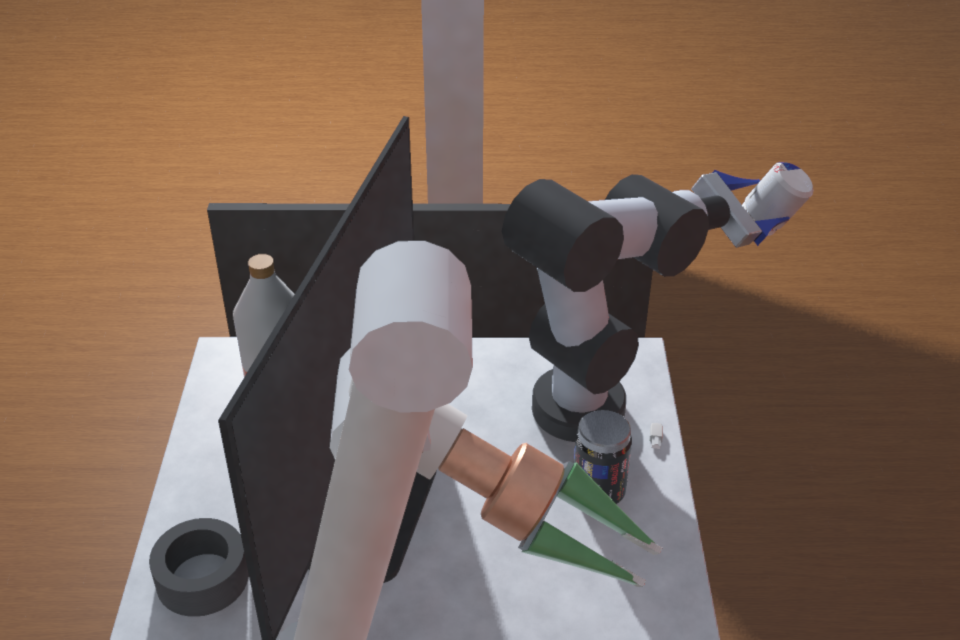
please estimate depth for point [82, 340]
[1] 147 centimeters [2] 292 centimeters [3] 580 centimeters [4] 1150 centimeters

2

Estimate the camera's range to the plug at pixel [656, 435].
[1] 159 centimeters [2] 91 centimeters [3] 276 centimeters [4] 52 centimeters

1

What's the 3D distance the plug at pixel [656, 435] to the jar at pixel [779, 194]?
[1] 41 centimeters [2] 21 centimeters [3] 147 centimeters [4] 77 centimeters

1

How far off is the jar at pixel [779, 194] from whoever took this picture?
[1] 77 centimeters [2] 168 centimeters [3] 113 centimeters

2

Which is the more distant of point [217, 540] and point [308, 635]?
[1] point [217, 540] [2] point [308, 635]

1

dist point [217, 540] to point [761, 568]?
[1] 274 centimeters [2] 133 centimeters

2

